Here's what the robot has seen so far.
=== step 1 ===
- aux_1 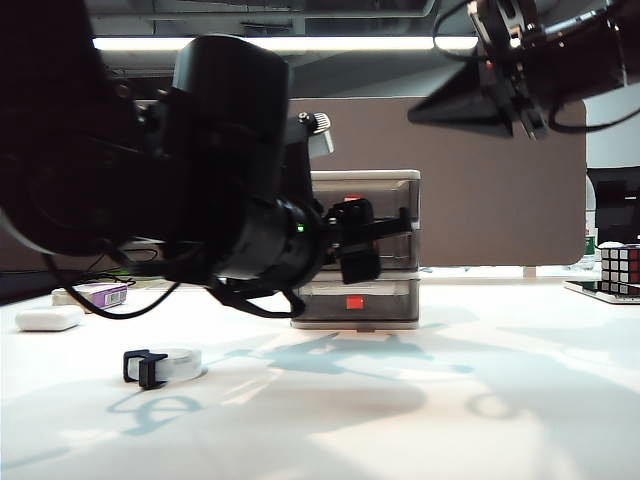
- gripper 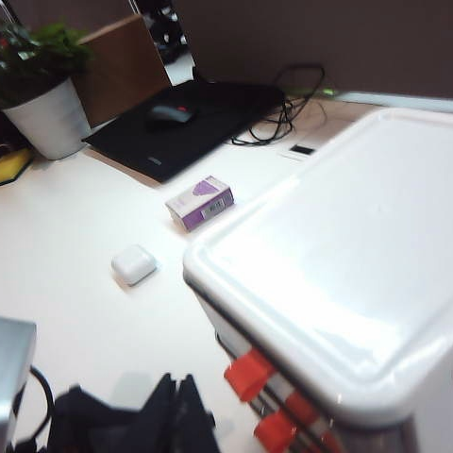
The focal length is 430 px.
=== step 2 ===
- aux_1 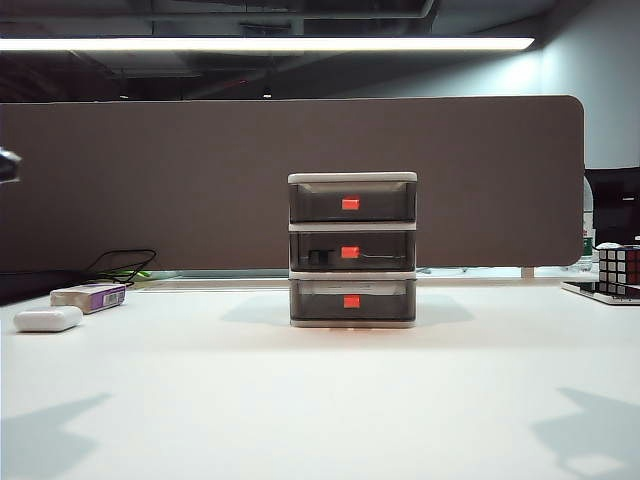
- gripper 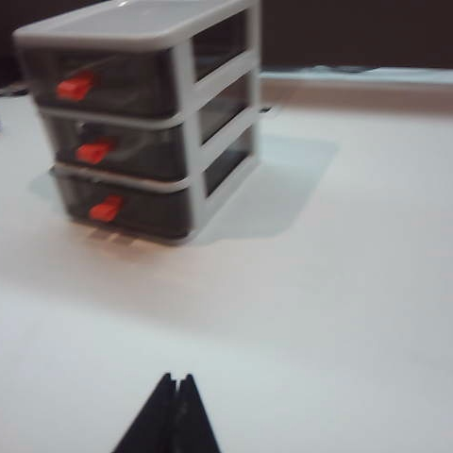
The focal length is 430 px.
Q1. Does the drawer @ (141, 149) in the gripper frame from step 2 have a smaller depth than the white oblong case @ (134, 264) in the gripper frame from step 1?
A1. Yes.

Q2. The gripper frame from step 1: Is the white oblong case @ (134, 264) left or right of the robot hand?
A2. Left.

